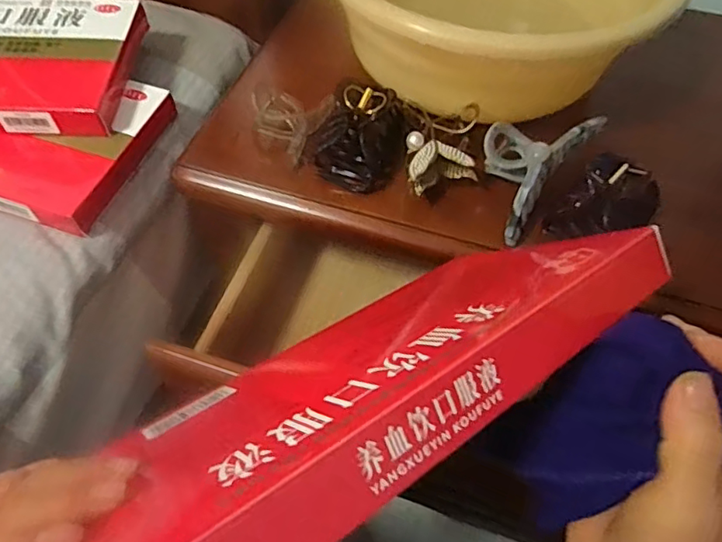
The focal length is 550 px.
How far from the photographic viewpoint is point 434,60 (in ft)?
1.497

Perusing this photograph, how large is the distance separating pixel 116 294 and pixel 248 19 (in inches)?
14.89

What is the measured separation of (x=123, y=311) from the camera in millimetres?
502

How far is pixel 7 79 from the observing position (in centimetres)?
48.5

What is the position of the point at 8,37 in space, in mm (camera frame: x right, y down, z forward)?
(-321, -212, 505)

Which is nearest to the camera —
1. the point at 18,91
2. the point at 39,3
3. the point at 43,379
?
the point at 43,379

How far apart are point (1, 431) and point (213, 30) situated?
1.463 feet

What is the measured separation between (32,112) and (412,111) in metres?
0.321

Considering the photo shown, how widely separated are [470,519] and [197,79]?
489 millimetres

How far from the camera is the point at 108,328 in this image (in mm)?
491

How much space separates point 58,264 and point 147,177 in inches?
4.41

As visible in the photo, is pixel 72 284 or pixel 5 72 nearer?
pixel 72 284

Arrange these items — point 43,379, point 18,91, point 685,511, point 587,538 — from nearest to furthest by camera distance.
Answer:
point 685,511, point 587,538, point 43,379, point 18,91

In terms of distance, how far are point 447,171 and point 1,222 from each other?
0.367m

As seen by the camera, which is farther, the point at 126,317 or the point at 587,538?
the point at 126,317

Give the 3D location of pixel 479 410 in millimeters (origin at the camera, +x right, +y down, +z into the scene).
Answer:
(47, 55, 219)

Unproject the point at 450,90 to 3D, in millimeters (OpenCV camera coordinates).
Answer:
(77, -156, 478)

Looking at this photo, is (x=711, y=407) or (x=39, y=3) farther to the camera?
(x=39, y=3)

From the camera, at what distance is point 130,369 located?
52.1 centimetres

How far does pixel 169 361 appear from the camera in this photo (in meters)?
0.400

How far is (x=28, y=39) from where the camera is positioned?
19.92 inches

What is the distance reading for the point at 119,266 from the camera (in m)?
0.488

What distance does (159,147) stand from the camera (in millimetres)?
519
